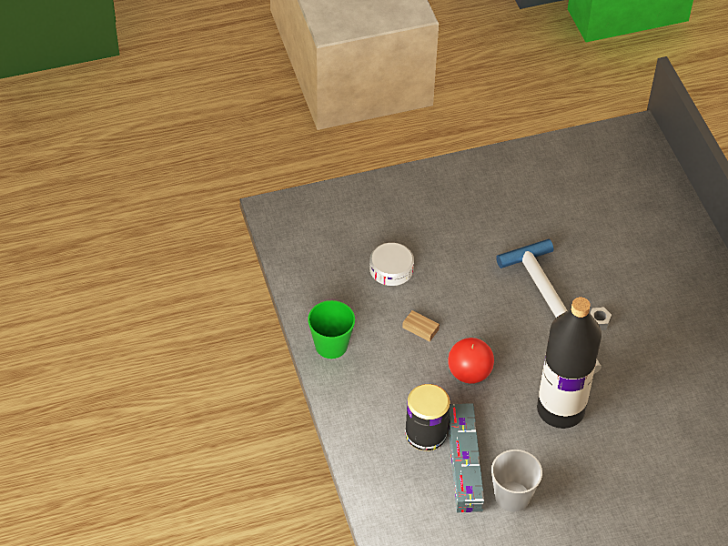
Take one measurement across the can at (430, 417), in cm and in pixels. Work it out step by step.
Actual size ≈ 7.1 cm
Opposite edges: (407, 416), (448, 418)
Apparent size = sqrt((448 - 407)^2 + (418 - 416)^2) = 41 px
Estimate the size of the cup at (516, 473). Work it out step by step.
Actual size ≈ 10.5 cm
Opposite edges: (516, 449), (516, 510)
Apparent size = 510 - 449 = 61 px
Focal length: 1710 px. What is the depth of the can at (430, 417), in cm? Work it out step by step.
Distance from the camera = focal length * actual size / apparent size = 1710 * 7.1 / 41 = 296.1 cm
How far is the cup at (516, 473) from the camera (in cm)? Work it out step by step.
Distance from the camera = focal length * actual size / apparent size = 1710 * 10.5 / 61 = 294.3 cm
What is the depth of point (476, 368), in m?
3.082
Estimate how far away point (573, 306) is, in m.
2.860
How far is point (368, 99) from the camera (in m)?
4.338
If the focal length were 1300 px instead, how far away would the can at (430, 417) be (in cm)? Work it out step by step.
Distance from the camera = focal length * actual size / apparent size = 1300 * 7.1 / 41 = 225.1 cm
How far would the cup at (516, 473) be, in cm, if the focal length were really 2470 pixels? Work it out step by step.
Distance from the camera = focal length * actual size / apparent size = 2470 * 10.5 / 61 = 425.2 cm
